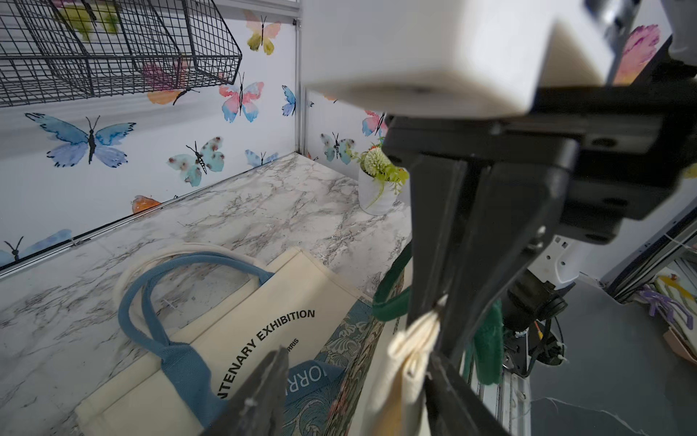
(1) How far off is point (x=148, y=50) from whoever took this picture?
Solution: About 17.8 in.
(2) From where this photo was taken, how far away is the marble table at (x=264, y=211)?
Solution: About 24.5 in.
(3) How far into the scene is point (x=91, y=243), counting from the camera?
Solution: About 18.5 in.
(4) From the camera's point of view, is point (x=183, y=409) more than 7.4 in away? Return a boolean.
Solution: True
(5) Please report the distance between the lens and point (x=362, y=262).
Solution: About 21.5 in.
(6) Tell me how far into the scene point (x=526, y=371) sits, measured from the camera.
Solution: About 16.2 in.
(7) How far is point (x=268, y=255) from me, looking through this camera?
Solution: About 20.4 in.
